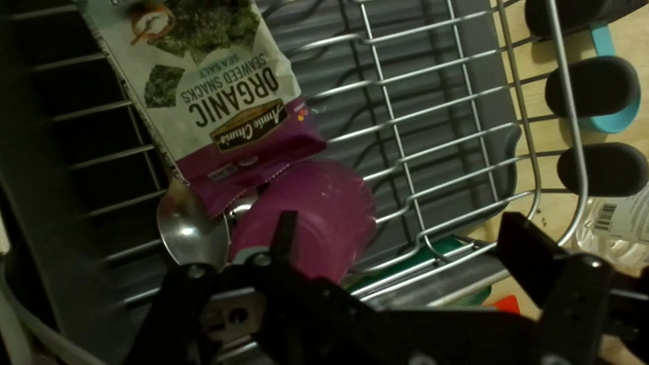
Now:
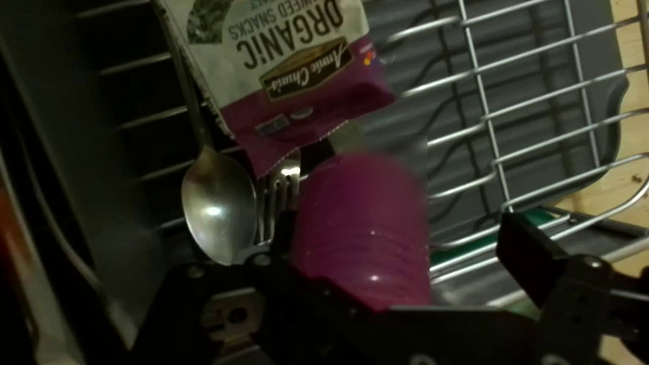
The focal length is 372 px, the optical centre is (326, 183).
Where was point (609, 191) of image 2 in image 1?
hidden
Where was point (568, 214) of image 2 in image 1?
[472, 241]
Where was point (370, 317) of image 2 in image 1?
on the gripper
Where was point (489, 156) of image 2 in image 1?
[406, 193]
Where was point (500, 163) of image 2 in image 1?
[415, 198]
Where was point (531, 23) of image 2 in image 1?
[440, 81]
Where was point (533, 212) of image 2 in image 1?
[446, 240]
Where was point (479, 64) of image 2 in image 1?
[395, 115]
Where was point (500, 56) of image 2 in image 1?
[414, 109]
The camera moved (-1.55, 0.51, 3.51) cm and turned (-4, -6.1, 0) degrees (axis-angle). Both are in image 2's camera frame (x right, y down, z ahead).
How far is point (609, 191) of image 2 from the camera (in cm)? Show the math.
Match in image 1: hidden, so can't triangulate
Depth by eye: about 33.1 cm
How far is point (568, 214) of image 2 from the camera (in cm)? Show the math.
Match in image 1: (472, 241)
Lens distortion: small
With the camera's turn undone = (472, 241) rotated by (4, 6.1, 0) degrees = (518, 217)
Shift in x = 518 - 568 = -50 px
Pixels from centre = 518 - 326 = 192 px
Depth = (focal length * move right - pixels from centre * move ahead) / shift = (372 * (-1.55) - 192 * 3.51) / (-50) = (-576.6 - 673.92) / (-50) = -1250.52 / (-50) = 25.0 cm
